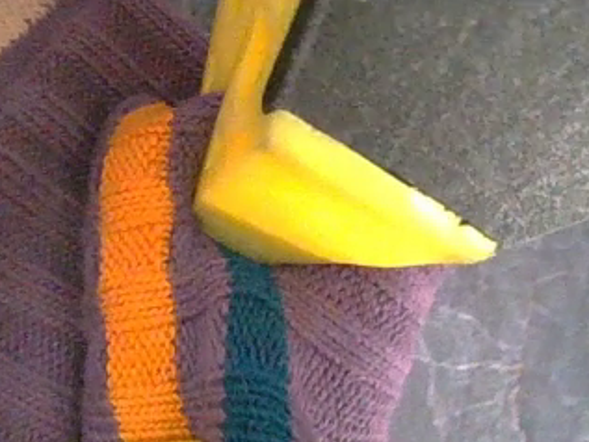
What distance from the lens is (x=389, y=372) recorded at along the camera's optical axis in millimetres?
107

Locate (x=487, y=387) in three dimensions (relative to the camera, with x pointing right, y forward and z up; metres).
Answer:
(0.036, 0.139, -0.031)

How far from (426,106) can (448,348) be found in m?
0.076

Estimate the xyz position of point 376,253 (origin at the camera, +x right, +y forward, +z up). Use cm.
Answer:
(1.0, 9.3, -0.4)

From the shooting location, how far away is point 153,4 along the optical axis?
116 mm

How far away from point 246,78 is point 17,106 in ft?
0.134

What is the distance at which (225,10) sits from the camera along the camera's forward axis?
0.106m

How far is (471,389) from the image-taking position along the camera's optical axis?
0.138m

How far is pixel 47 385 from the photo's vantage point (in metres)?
0.098

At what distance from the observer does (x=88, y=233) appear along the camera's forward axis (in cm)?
10.3

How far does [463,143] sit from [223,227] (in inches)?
1.33

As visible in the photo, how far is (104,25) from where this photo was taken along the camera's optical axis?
0.111 meters

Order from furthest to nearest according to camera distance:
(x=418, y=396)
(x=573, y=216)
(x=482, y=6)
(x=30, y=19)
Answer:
(x=418, y=396)
(x=30, y=19)
(x=573, y=216)
(x=482, y=6)

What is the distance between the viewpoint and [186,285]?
0.096 metres

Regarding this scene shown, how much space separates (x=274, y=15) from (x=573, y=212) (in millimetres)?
40

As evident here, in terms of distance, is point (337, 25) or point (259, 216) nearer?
point (337, 25)

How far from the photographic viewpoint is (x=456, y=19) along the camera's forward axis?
6.4cm

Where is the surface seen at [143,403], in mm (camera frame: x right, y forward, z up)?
(-20, 94, -24)

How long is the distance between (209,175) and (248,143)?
15 mm

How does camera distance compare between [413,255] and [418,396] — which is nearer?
[413,255]

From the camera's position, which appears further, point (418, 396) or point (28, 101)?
point (418, 396)

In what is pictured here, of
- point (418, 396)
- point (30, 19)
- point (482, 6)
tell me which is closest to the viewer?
point (482, 6)

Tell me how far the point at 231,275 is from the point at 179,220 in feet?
0.035
